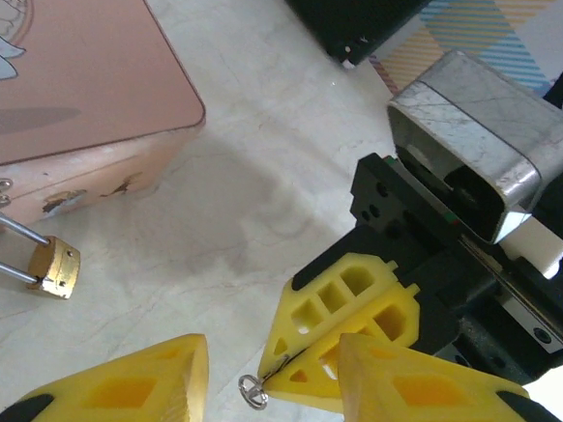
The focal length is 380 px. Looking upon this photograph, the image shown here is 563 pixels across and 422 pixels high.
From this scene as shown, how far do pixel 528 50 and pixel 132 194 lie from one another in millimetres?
569

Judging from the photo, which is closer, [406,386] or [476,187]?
[406,386]

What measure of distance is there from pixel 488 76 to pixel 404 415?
0.080 metres

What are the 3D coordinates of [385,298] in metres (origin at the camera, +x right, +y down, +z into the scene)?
(0.037, 0.031, 0.135)

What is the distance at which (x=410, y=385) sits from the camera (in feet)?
0.234

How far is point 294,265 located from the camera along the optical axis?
1.108 feet

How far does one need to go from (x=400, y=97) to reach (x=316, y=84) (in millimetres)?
399

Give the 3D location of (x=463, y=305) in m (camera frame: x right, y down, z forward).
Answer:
(0.061, 0.032, 0.129)

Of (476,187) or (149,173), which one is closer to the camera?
(476,187)

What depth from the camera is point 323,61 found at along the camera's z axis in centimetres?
51.0

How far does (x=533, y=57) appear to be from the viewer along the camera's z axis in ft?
1.765

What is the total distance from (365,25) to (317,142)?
0.561 feet

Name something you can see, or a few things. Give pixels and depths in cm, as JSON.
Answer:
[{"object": "small brass padlock", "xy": [54, 266], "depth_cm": 19.9}, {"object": "pink tin box", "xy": [72, 103], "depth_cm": 17.5}]

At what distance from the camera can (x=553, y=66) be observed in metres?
0.530

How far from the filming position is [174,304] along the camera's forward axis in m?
0.257

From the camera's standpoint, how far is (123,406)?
71mm

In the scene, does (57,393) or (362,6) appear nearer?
(57,393)

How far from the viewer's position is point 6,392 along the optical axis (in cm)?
18.6
